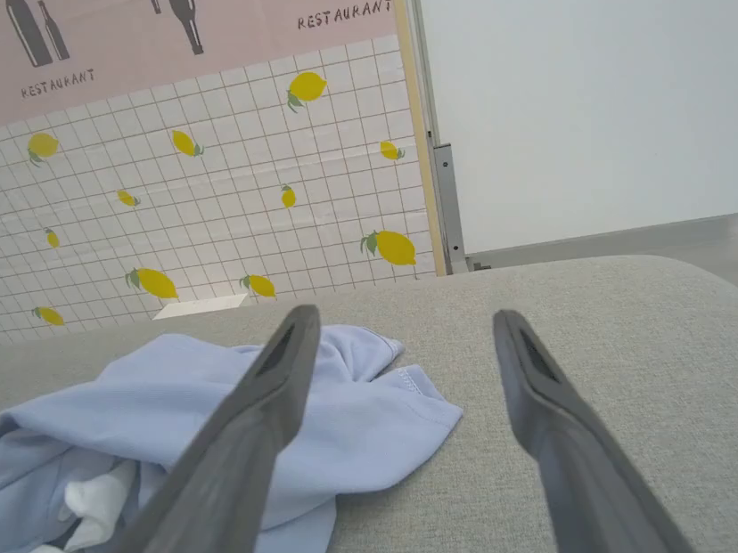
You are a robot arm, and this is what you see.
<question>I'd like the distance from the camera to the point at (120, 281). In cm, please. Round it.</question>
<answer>Estimated at 111 cm.</answer>
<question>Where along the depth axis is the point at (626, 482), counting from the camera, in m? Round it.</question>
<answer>Around 0.06 m.</answer>
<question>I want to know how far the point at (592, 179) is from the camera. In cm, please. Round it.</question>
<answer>106 cm from the camera.</answer>
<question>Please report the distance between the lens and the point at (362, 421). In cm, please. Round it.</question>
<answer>27 cm from the camera.</answer>
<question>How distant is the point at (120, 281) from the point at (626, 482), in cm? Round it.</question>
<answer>It comes to 123 cm.</answer>
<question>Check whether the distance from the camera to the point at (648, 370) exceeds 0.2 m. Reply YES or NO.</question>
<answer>YES.</answer>
